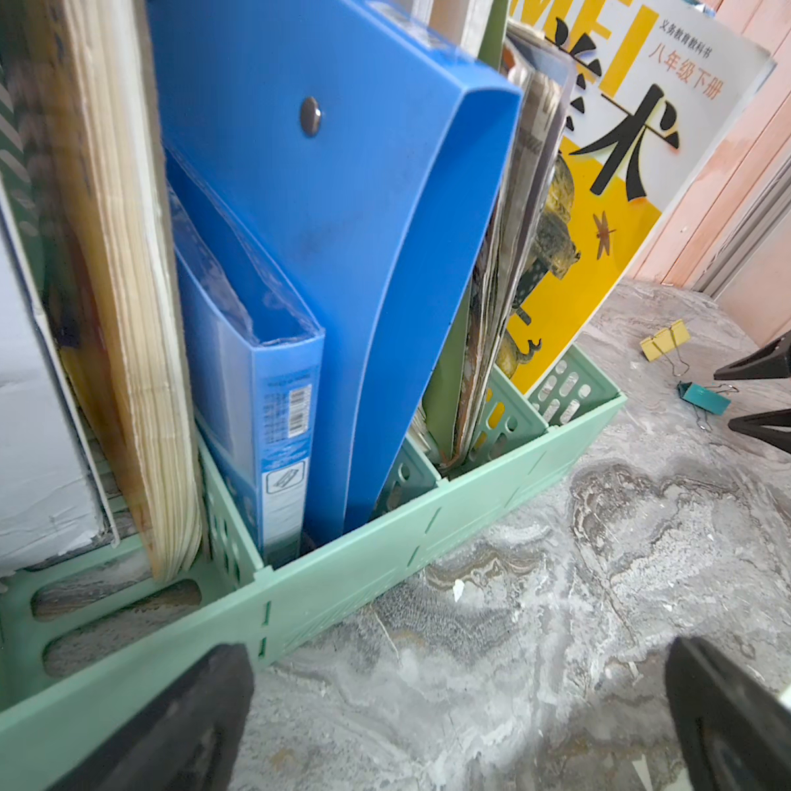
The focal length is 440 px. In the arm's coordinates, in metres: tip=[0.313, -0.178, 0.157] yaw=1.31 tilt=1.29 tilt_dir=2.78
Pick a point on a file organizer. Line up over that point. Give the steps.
File organizer: at (366, 196)
Where the gripper would land: (347, 776)
Gap right in the picture ≈ -0.041 m, after correcting for the viewing angle (in raw pixels, the point is right of the landing spot)
Gap up in the picture ≈ 0.071 m
Picture right, in the arm's axes = (cos(yaw), sin(yaw)) = (cos(1.31), sin(1.31)) = (0.258, 0.966)
Picture up, in the arm's axes = (-sin(yaw), cos(yaw)) = (-0.966, 0.258)
Move = gap right × picture right + gap up × picture up = -0.041 × (0.258, 0.966) + 0.071 × (-0.966, 0.258) = (-0.079, -0.021) m
Target = tip + move = (0.313, -0.178) + (-0.079, -0.021) = (0.234, -0.199) m
Distance to move = √((-0.079)² + (-0.021)²) = 0.082 m
Lined up before moving (within 0.02 m)? 0.082 ≥ 0.02, so no
